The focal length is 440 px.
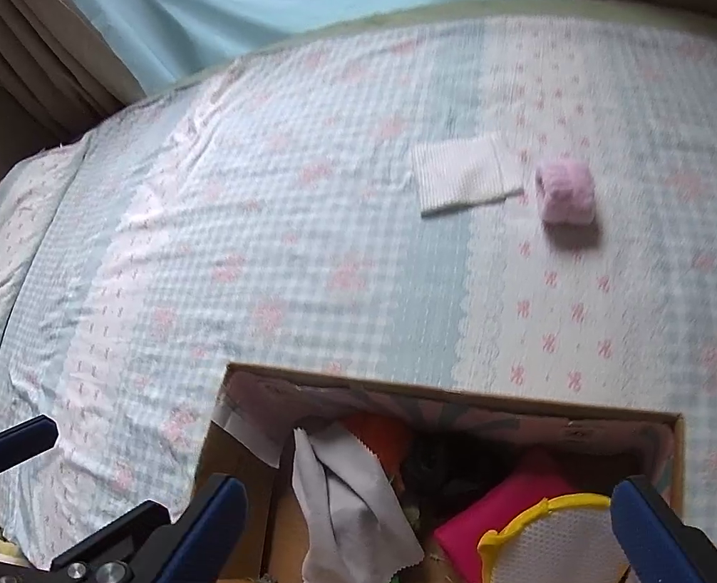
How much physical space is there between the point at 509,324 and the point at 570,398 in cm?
8.4

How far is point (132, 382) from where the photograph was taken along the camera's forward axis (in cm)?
49.8

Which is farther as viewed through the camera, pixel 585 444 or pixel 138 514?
pixel 585 444

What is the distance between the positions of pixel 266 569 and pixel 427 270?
31.2cm

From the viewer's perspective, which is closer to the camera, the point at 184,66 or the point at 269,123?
the point at 269,123

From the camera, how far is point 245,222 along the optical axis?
54.2 centimetres

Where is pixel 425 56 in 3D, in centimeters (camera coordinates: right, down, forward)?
(8.7, -35.9, 58.9)

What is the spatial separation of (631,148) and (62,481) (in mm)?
836

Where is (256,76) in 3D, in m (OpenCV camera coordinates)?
(-0.202, -0.405, 0.740)

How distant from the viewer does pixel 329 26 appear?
76.8cm

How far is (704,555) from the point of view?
5.5 centimetres

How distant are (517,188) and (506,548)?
0.337 m

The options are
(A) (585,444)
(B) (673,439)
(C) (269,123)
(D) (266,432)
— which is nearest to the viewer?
(B) (673,439)

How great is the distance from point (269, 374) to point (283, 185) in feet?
1.018

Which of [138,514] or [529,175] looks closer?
[138,514]

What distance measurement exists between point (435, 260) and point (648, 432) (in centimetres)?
25.4

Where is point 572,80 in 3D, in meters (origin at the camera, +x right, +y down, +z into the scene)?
(0.260, -0.284, 0.471)

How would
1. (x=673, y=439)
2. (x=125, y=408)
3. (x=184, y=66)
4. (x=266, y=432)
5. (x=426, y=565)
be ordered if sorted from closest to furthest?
(x=673, y=439)
(x=426, y=565)
(x=266, y=432)
(x=125, y=408)
(x=184, y=66)

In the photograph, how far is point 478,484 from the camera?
0.263m

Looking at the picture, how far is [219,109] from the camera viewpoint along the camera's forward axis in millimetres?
732

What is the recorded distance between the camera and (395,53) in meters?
0.617

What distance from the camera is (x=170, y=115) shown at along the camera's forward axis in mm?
826

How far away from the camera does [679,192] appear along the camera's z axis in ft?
1.147
